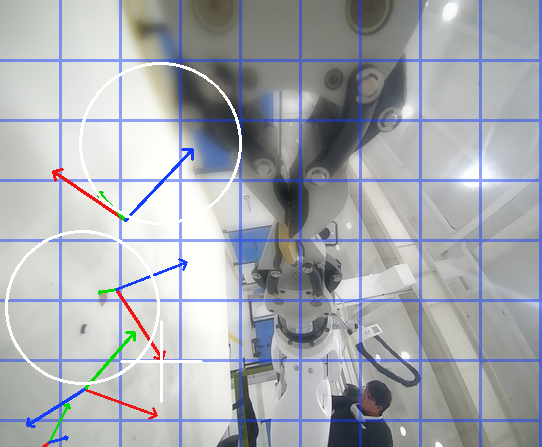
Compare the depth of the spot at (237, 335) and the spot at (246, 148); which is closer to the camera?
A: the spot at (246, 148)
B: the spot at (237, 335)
A
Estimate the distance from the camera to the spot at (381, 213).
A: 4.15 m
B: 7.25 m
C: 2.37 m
A
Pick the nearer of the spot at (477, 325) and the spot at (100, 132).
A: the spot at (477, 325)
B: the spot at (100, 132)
B
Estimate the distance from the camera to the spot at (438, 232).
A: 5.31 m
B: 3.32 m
B
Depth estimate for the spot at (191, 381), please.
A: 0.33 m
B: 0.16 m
A
